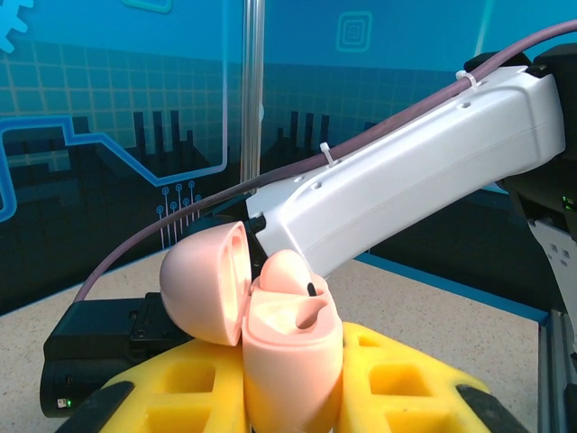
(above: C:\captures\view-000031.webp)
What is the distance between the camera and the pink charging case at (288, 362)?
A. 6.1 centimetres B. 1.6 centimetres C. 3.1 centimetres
A
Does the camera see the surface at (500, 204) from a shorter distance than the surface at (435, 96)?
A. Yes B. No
B
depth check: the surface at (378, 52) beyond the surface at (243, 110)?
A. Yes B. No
B
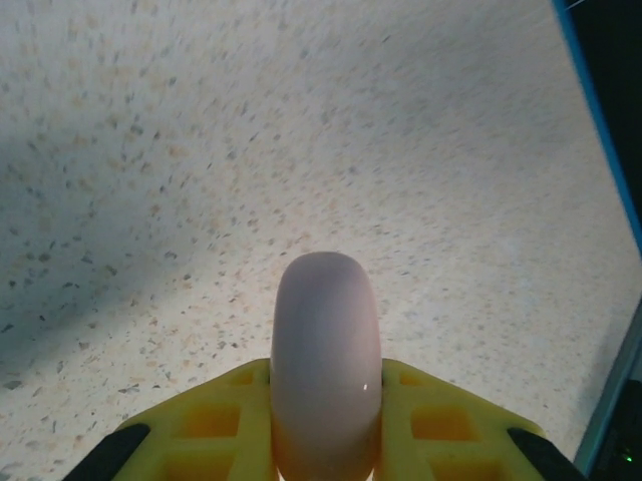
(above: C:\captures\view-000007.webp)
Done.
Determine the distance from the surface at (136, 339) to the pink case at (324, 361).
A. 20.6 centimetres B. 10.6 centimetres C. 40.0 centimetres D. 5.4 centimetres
B
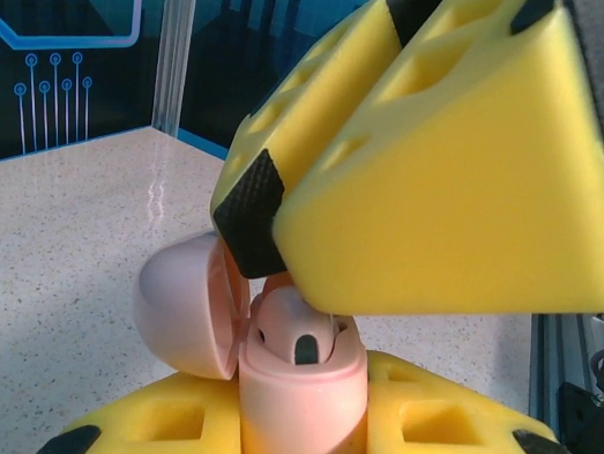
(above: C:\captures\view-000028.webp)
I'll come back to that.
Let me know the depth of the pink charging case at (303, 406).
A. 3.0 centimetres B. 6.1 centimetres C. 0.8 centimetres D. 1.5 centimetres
B
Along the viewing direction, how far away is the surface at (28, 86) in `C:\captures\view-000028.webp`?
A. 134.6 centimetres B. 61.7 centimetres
B
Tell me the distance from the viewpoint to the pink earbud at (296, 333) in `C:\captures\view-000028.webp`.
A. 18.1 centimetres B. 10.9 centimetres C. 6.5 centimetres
C
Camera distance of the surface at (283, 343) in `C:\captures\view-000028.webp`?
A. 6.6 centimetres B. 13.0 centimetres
A
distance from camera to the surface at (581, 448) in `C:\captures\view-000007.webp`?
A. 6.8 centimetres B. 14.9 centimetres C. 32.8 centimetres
C
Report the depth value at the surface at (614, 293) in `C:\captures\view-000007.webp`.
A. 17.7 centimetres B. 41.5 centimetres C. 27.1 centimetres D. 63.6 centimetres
B
